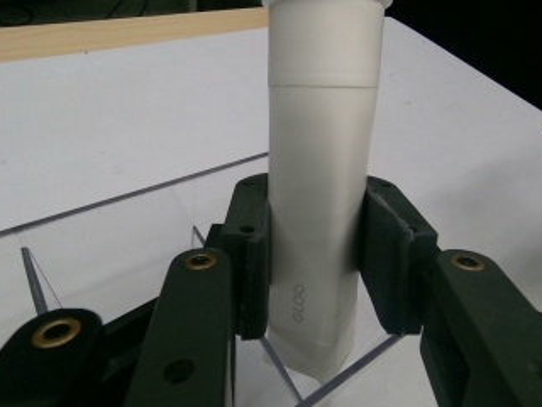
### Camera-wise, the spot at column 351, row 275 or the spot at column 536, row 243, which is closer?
the spot at column 351, row 275

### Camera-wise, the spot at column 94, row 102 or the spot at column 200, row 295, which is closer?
the spot at column 200, row 295

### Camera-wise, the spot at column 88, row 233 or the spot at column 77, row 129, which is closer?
the spot at column 88, row 233

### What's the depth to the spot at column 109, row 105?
about 26.9 cm

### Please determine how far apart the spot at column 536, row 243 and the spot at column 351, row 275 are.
about 23.2 cm

